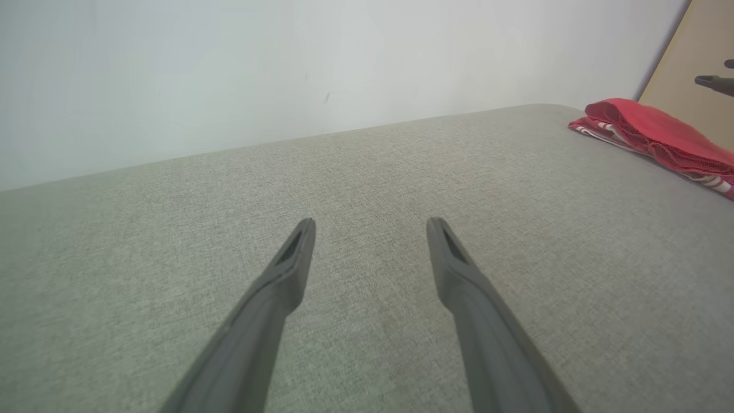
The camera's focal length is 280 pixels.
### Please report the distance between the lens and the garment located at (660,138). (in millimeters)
292 millimeters

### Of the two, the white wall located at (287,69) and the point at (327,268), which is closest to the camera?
the point at (327,268)

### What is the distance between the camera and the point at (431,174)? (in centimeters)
24.7 centimeters

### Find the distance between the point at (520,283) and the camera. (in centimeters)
15.7 centimeters

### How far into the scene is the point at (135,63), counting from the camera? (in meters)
0.328 meters

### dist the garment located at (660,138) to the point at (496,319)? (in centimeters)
38.5 centimeters

